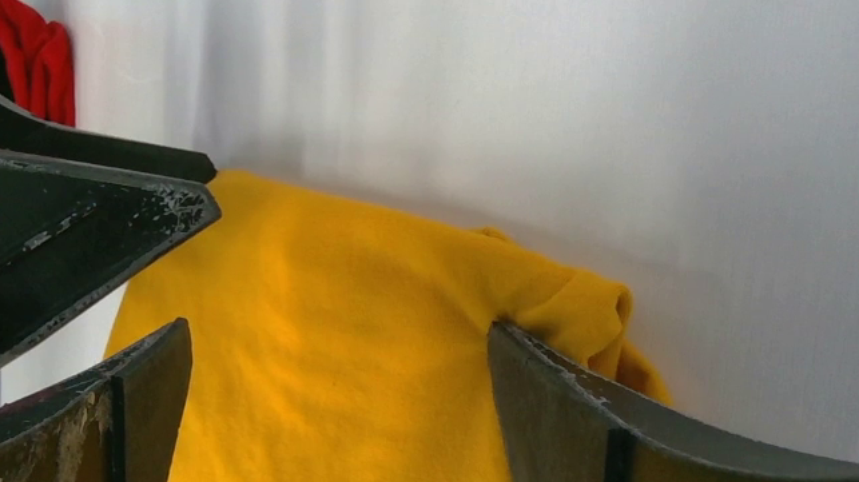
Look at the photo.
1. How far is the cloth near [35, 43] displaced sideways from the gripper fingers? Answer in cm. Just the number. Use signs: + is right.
-23.5
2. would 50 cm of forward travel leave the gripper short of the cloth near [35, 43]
No
